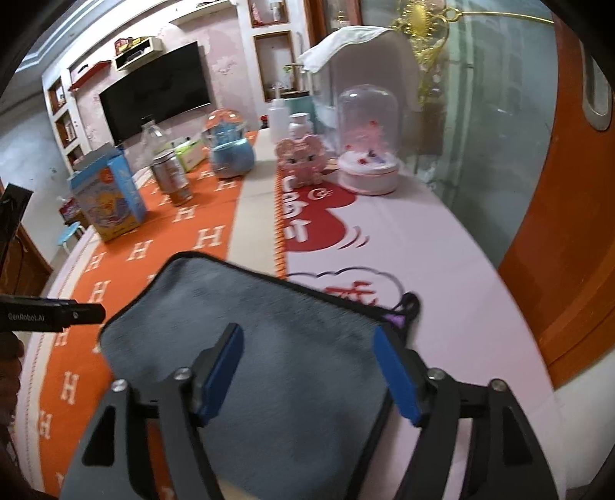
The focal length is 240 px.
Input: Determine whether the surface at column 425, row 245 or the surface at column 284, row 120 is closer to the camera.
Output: The surface at column 425, row 245
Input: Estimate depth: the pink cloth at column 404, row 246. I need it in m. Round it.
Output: ~0.28m
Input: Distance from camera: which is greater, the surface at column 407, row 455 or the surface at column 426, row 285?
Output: The surface at column 426, row 285
